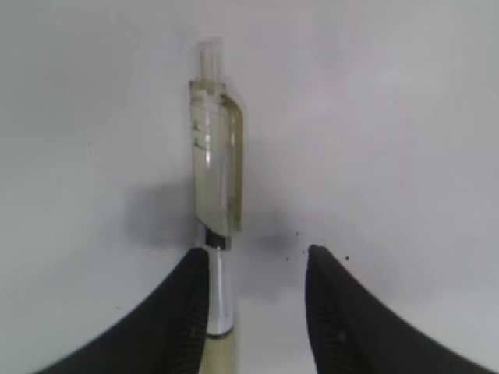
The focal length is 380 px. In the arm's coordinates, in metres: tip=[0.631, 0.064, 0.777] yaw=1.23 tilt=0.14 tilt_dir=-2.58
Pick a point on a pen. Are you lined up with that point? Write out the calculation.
Pen: pixel (217, 195)
Where the gripper would land: (260, 257)
Error right in the picture: about -0.013 m
Error up in the picture: about 0.024 m
Picture right, in the arm's axes = (cos(yaw), sin(yaw)) = (cos(1.23), sin(1.23)) = (0.334, 0.942)
Picture up, in the arm's axes = (-sin(yaw), cos(yaw)) = (-0.942, 0.334)
Move = error right * picture right + error up * picture up = -0.013 * (0.334, 0.942) + 0.024 * (-0.942, 0.334) = (-0.027, -0.004) m
New position = tip + move = (0.631, 0.064) + (-0.027, -0.004) = (0.604, 0.060) m
Distance to move = sqrt((-0.027)^2 + (-0.004)^2) = 0.027 m
Lined up (within 0.02 m)? 0.027 >= 0.02, so no
